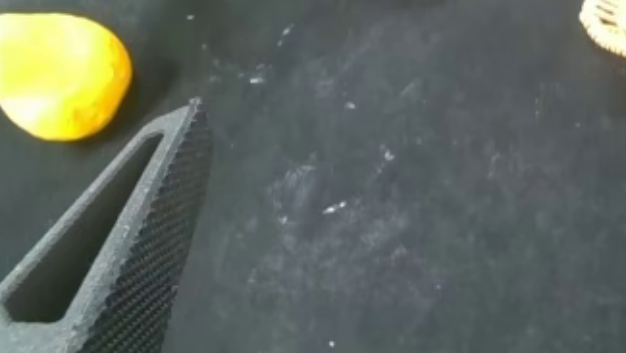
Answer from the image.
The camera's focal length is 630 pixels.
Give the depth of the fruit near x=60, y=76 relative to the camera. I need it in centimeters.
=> Around 35.7 cm
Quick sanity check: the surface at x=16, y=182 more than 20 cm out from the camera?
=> Yes
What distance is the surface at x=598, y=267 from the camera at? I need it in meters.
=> Around 0.240 m
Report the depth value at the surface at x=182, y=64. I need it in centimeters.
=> Around 39.4 cm
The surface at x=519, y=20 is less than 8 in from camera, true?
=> No
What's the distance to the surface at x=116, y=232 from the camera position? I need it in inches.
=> Around 3.8 in
